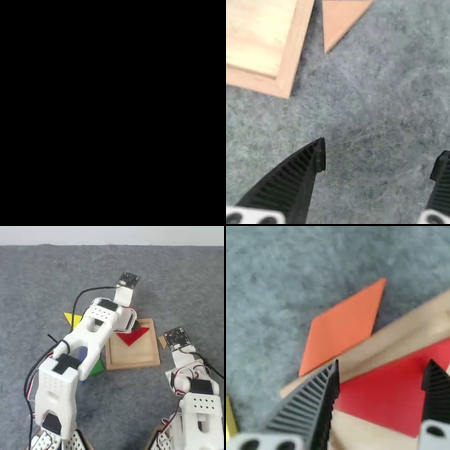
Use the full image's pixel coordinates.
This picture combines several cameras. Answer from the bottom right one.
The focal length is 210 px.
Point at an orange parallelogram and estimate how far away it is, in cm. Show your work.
Location: (343, 326)
Edges: (331, 308), (353, 345)
Apparent size = √((353 - 331)² + (345 - 308)²) = 43 px
Physical size ≈ 2.5 cm
Depth = focal length · physical size / apparent size = 210 · 2.5 / 43 = 12.2 cm
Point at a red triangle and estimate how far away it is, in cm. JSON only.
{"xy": [396, 387], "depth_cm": 12.4}
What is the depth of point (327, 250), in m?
0.114
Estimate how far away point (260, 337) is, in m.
0.124
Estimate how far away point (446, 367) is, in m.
0.121
